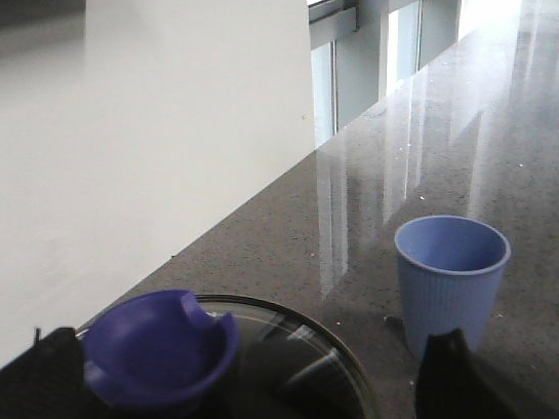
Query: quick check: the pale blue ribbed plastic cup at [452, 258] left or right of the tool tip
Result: Pretty sure it's right.
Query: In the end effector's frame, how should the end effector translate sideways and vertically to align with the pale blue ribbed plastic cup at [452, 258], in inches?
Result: Go 6.8 inches right and 4.2 inches down.
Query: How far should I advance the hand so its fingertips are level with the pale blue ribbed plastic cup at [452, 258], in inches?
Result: Approximately 11.5 inches.
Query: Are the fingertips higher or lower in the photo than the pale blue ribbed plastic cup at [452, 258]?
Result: In the photo, the fingertips appear lower than the pale blue ribbed plastic cup at [452, 258].
